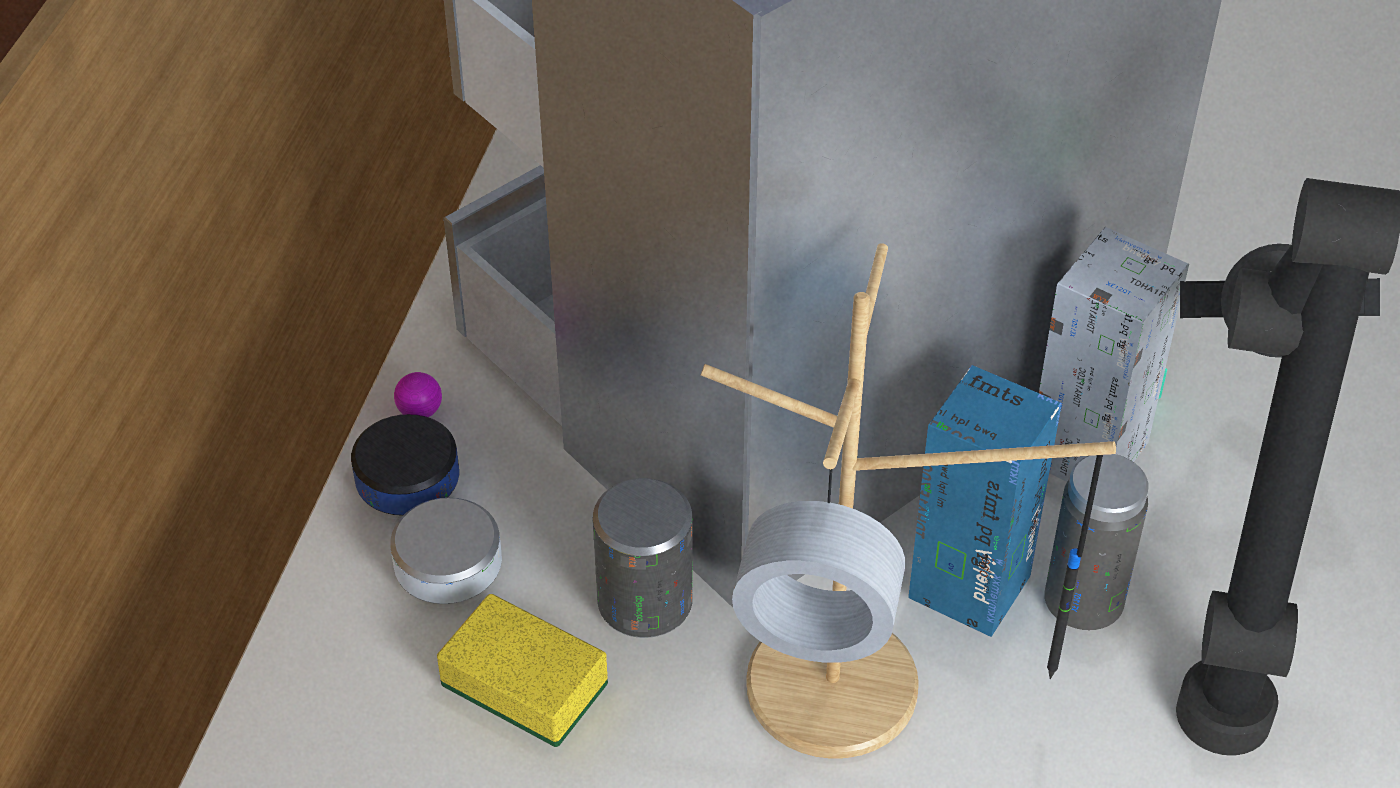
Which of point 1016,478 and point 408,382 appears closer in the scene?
point 1016,478

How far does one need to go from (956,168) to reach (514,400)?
0.498 m

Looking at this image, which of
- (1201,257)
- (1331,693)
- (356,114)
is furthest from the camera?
(356,114)

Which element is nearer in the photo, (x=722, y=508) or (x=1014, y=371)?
(x=722, y=508)

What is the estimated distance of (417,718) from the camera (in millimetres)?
1634

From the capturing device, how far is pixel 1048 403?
5.154 ft

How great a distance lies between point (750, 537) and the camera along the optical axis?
137.4 cm

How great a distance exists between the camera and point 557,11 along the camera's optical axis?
4.764 feet

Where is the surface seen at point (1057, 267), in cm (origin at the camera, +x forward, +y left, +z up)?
(170.7, -27.8, 9.8)

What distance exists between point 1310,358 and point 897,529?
43.6 cm

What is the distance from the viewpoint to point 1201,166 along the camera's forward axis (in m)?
2.047

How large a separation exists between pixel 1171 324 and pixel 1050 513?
0.184m

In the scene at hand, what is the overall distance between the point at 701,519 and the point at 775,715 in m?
0.160

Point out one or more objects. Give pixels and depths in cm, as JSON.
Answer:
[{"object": "can", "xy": [643, 557], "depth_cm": 160.5}, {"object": "box", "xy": [1111, 344], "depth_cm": 165.5}]

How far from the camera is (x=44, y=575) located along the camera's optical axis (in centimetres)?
168.1

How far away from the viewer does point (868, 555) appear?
1338 mm

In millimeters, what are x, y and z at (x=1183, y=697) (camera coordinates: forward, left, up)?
(1608, -355, -223)

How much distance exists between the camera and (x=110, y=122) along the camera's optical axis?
5.409ft
